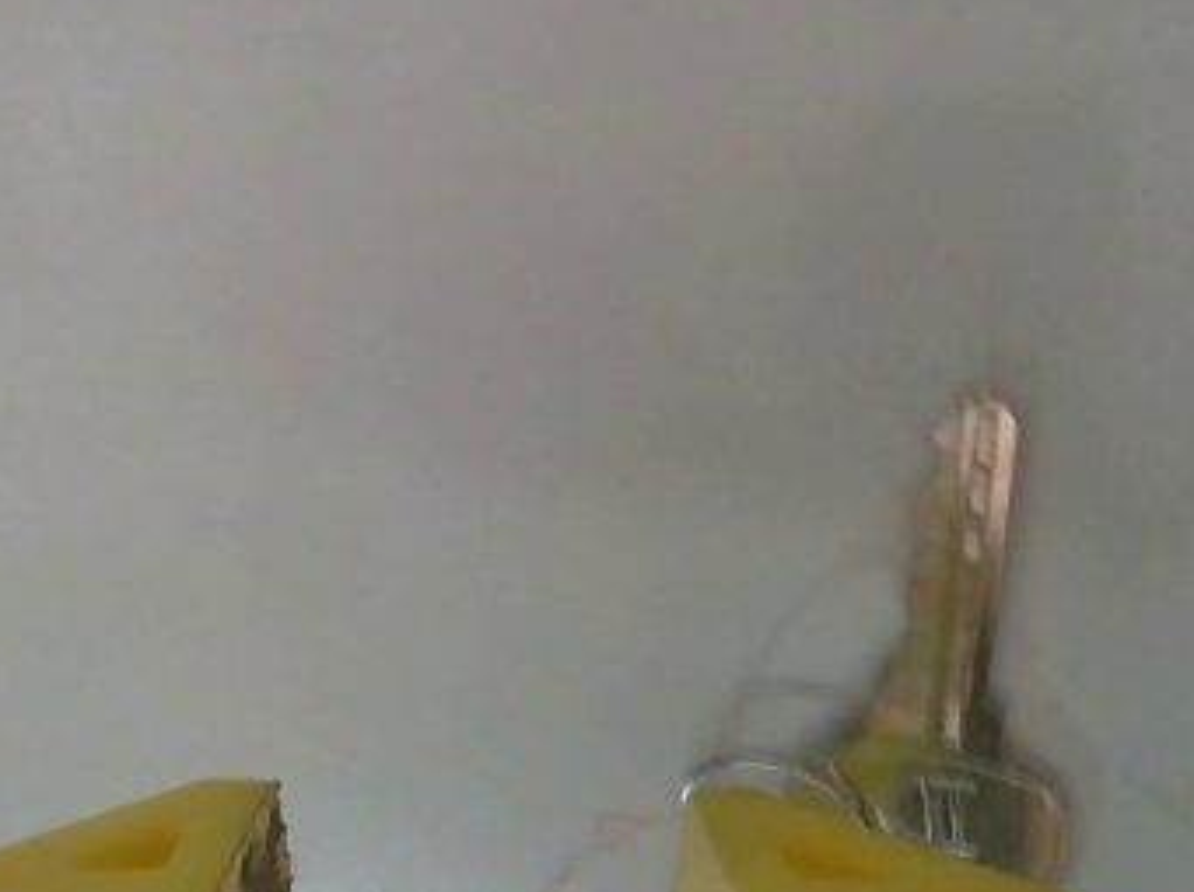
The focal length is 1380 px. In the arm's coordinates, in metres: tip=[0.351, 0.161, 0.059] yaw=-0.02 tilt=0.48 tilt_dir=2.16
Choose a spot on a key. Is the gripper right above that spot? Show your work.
Key: pixel (954, 631)
Going straight down, the gripper lands at: (611, 662)
Error right in the image ≈ 0.032 m
Error up in the image ≈ 0.007 m
Image right, in the arm's axes = (cos(yaw), sin(yaw)) = (cos(-0.02), sin(-0.02)) = (1.000, -0.020)
Image up, in the arm's axes = (-sin(yaw), cos(yaw)) = (0.020, 1.000)
Move = error right × image right + error up × image up = 0.032 × (1.000, -0.020) + 0.007 × (0.020, 1.000) = (0.032, 0.006) m
New position = tip + move = (0.351, 0.161) + (0.032, 0.006) = (0.383, 0.167) m
Length of the move = √(0.032² + 0.006²) = 0.033 m
Lined up (within 0.02 m)? 0.033 ≥ 0.02, so no
